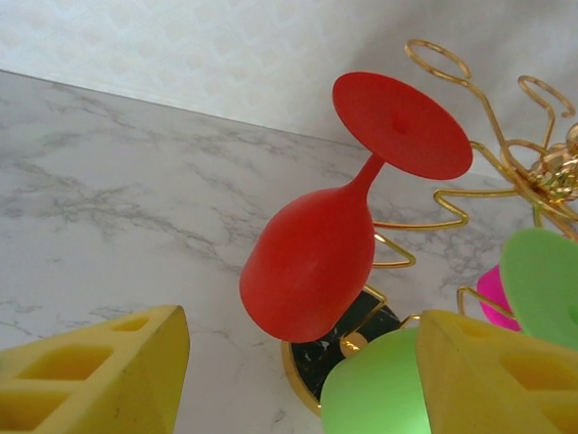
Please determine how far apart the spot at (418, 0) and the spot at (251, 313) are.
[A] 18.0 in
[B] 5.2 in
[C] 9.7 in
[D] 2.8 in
[A]
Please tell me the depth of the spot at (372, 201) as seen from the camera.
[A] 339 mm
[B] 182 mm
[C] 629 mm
[C]
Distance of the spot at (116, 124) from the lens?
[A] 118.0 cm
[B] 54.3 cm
[B]
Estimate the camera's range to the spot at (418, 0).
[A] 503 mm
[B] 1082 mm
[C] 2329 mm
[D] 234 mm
[A]
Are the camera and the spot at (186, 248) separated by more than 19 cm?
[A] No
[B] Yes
[B]
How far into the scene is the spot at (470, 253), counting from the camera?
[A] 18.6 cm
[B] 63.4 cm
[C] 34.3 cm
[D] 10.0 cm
[B]
